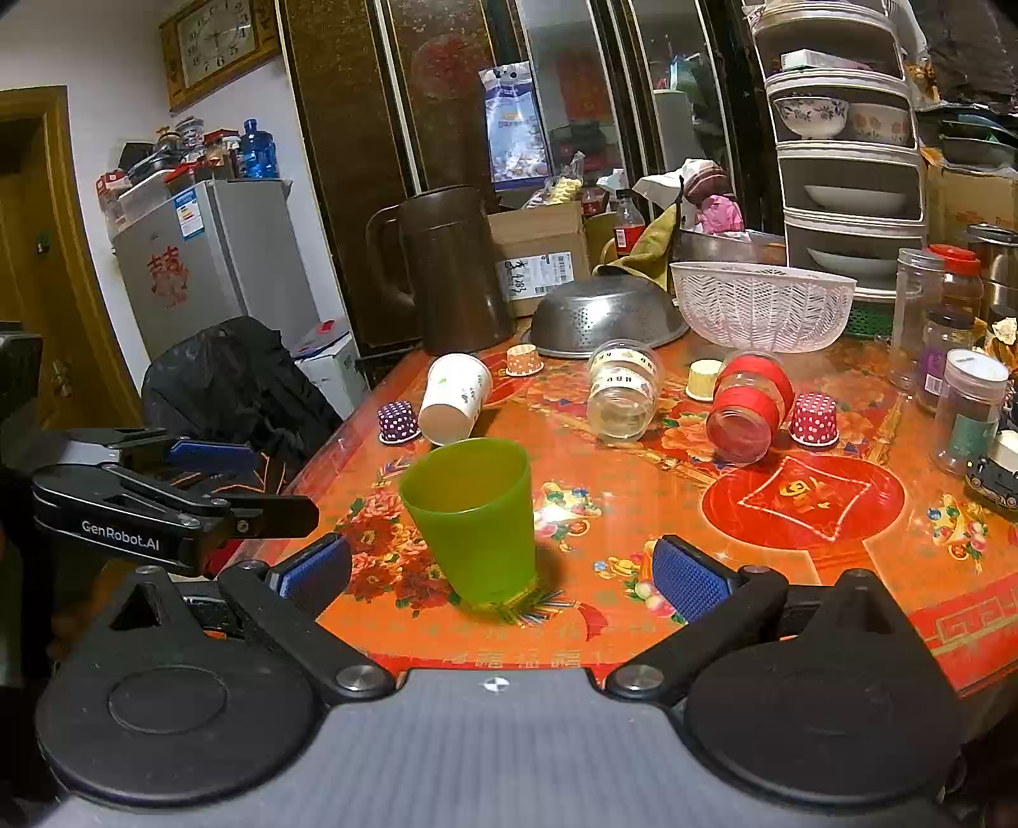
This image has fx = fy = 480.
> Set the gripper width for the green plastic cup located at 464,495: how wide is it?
6.2 centimeters
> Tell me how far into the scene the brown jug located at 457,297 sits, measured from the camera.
71.2 centimeters
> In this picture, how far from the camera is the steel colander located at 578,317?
63.5 centimeters
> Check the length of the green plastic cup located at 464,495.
10.3 centimeters
